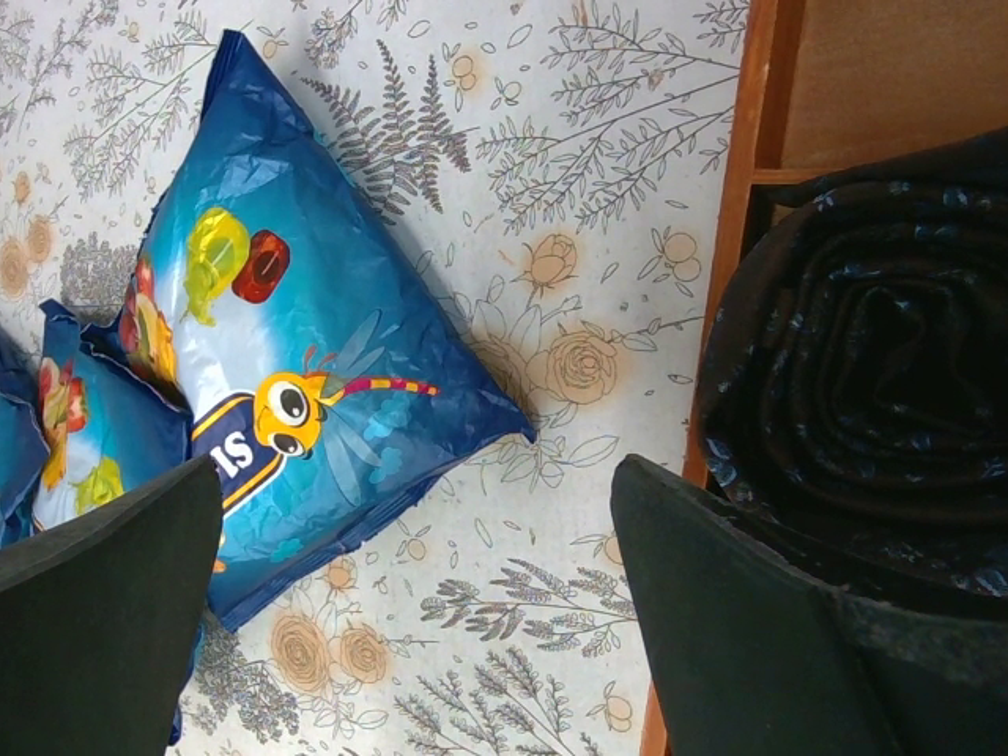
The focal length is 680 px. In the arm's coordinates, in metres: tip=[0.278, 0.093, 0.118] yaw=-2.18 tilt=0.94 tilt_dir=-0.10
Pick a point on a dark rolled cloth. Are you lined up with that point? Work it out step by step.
Dark rolled cloth: at (895, 363)
Going straight down, the gripper lands at: (598, 412)
Offset right in the picture ≈ 0.086 m
Offset up in the picture ≈ 0.021 m
Picture right, in the arm's axes = (cos(yaw), sin(yaw)) = (cos(-2.18), sin(-2.18)) = (-0.572, -0.820)
Picture up, in the arm's axes = (-sin(yaw), cos(yaw)) = (0.820, -0.572)
Move = offset right * picture right + offset up * picture up = 0.086 * (-0.572, -0.820) + 0.021 * (0.820, -0.572) = (-0.032, -0.083) m
Goal = tip + move = (0.278, 0.093) + (-0.032, -0.083) = (0.246, 0.010) m
Distance to move = sqrt((-0.032)^2 + (-0.083)^2) = 0.089 m
Lined up (within 0.02 m)? 0.089 >= 0.02, so no
